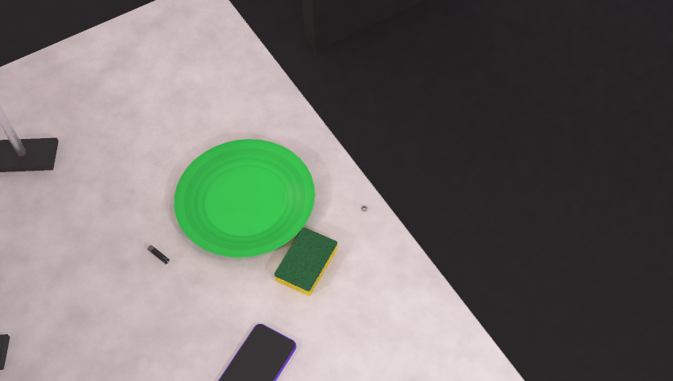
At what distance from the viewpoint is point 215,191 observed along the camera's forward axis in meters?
1.525

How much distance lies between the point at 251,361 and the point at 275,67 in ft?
2.026

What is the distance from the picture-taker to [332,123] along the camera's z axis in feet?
8.408

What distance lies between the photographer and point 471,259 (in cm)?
229.7

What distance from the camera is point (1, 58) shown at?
2743mm

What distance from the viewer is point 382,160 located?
2.483 metres

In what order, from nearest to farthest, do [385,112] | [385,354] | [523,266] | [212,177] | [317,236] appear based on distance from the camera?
[385,354] → [317,236] → [212,177] → [523,266] → [385,112]

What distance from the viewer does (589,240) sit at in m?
2.318

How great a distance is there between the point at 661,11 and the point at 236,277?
196.2 cm

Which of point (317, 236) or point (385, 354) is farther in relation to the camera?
point (317, 236)

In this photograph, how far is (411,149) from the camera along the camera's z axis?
2.502 meters

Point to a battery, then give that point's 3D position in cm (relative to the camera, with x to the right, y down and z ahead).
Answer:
(159, 254), at (-30.1, 10.9, 145.0)

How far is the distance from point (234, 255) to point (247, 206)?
109mm

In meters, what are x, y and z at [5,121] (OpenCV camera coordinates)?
(-0.576, -0.119, 1.484)

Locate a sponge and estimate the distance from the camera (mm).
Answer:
(305, 261), 1419 mm

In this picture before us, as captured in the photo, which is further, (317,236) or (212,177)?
(212,177)

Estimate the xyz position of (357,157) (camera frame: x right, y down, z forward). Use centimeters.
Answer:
(6.1, -9.6, 249.1)

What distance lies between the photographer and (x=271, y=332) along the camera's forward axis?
4.487ft

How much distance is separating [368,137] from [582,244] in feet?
2.239
